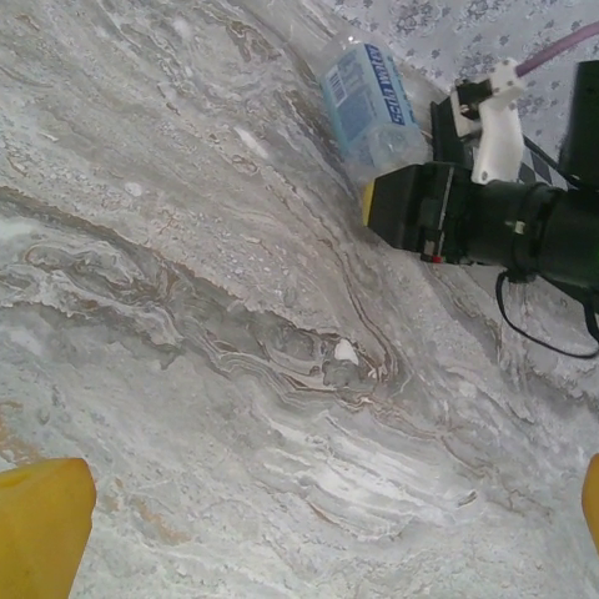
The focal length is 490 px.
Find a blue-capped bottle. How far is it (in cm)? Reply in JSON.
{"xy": [377, 131], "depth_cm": 40.3}
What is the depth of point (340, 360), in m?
0.351
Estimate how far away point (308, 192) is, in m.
0.402
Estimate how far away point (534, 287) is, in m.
0.574
